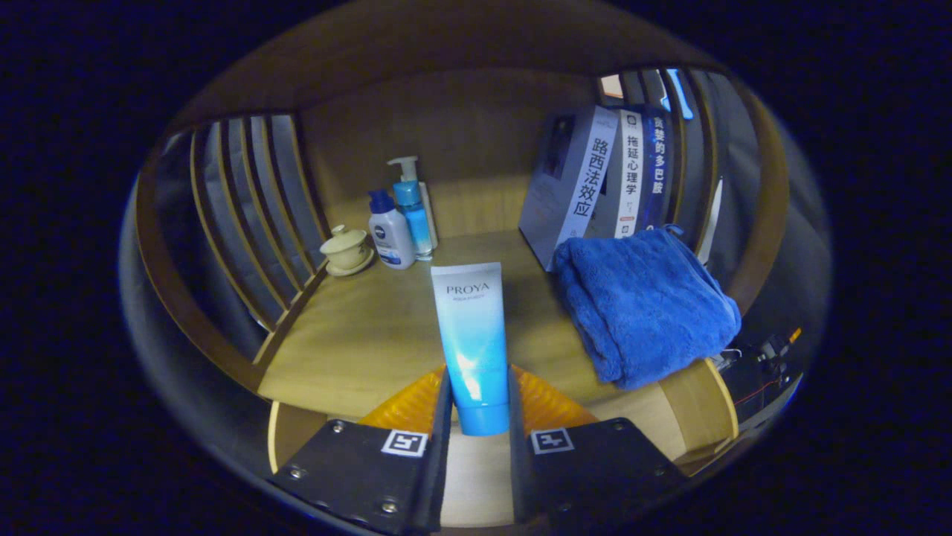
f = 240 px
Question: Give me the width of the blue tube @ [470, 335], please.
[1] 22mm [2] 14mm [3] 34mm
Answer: 3

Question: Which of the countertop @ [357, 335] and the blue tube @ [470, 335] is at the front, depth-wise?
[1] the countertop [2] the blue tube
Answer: 2

